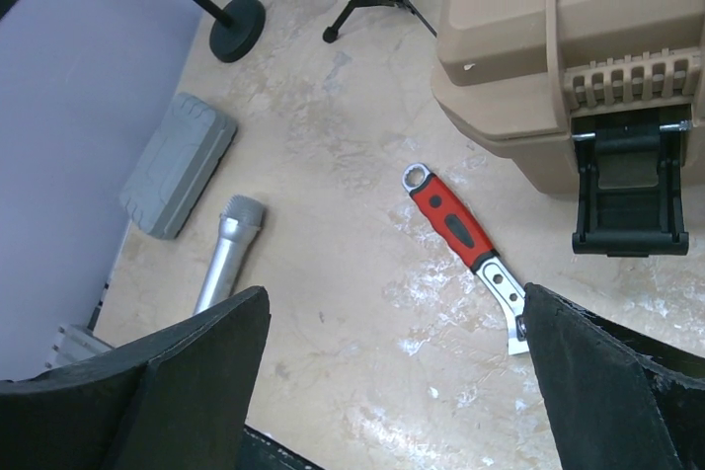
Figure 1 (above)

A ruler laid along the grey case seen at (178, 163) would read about 20 cm.
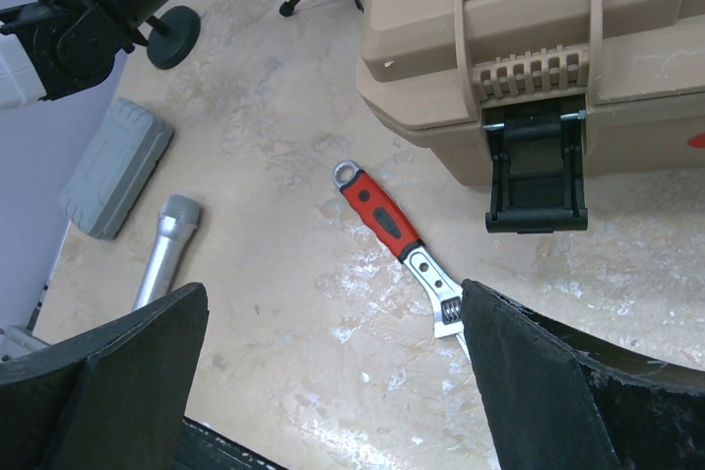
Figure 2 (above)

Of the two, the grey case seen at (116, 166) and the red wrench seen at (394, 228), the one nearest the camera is the red wrench.
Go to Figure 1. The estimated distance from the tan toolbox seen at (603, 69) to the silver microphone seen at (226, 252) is 45 cm.
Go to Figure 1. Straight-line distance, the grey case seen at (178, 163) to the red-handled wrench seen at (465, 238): 43 cm.
